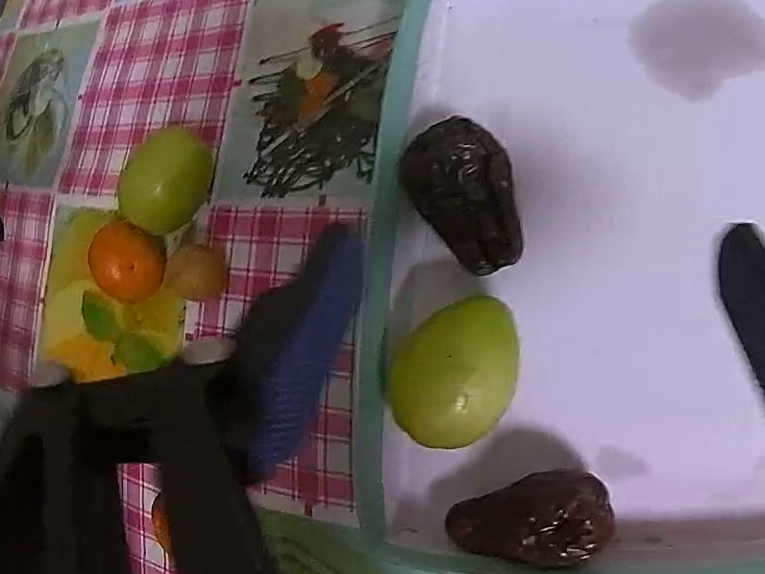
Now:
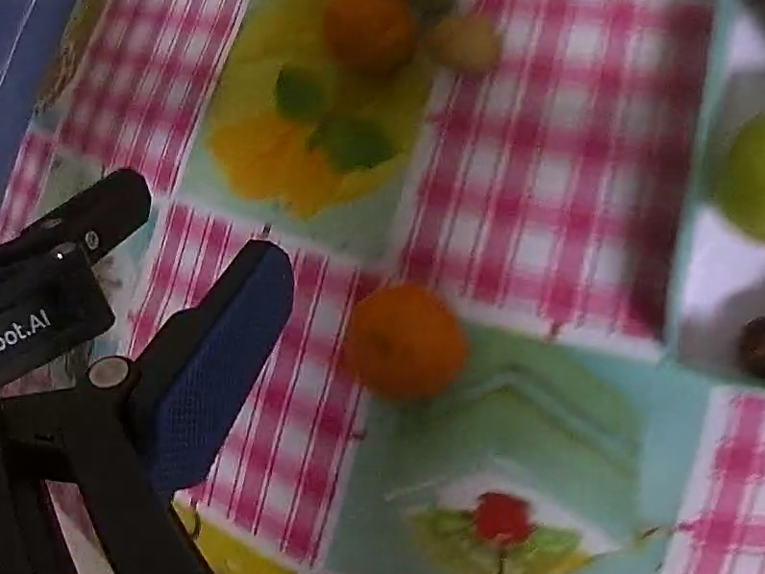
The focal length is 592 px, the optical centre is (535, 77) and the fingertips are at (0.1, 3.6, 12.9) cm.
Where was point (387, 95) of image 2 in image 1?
[156, 315]
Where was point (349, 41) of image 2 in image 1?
[107, 279]
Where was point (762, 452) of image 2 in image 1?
out of view
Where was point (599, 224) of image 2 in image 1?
[323, 424]
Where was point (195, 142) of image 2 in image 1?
[37, 358]
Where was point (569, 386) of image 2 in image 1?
[331, 555]
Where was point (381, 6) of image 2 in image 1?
[124, 246]
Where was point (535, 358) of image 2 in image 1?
[301, 533]
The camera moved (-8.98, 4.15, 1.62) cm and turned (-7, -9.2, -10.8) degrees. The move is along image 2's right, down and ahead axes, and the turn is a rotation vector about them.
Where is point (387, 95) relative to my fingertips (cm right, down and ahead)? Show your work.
In image 1: (156, 315)
Lens distortion: too large to triangulate
Depth by eye: about 22.9 cm
Right of the camera = (x - centre x) * depth / focal length = (387 - 535) * 22.9 / 592 = -5.7 cm
Down from the camera = (y - centre y) * depth / focal length = (95 - 77) * 22.9 / 592 = 0.7 cm
Offset = (right, down, depth) - fingertips = (-5.7, 0.7, 22.9) - (0.1, 3.6, 12.9) = (-5.8, -2.9, 10.0) cm
Between the fingers? no
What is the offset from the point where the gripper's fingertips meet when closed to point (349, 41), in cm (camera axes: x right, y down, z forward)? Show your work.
In image 1: (107, 279)
Lens distortion: too large to triangulate
Depth by eye: about 21.2 cm
Right of the camera: about -6.9 cm
Down from the camera: about -1.3 cm
Offset = (right, down, depth) - fingertips = (-6.9, -1.3, 21.2) - (0.1, 3.6, 12.9) = (-7.0, -4.9, 8.3) cm
Between the fingers? no
